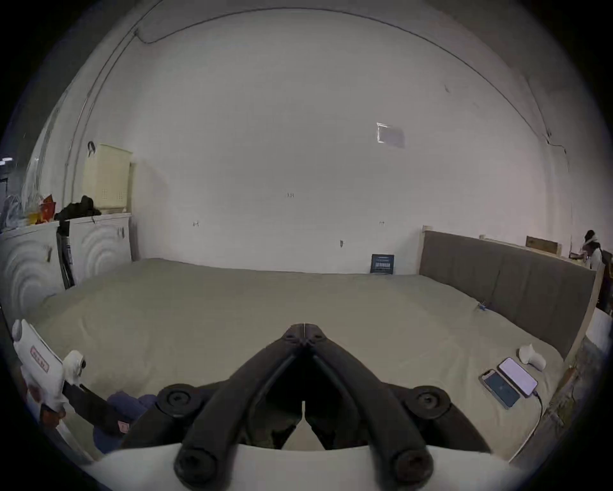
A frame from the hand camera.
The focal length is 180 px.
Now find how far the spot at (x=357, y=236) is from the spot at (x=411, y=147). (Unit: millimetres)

785mm

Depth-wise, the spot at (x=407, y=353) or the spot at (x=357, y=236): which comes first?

The spot at (x=407, y=353)

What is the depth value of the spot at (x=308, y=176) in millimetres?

1058mm

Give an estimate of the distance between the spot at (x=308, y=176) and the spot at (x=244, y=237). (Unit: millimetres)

548mm

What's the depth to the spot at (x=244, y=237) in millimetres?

1093mm

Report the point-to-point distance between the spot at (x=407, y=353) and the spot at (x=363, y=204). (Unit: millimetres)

910mm

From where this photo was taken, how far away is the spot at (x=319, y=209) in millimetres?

1092mm

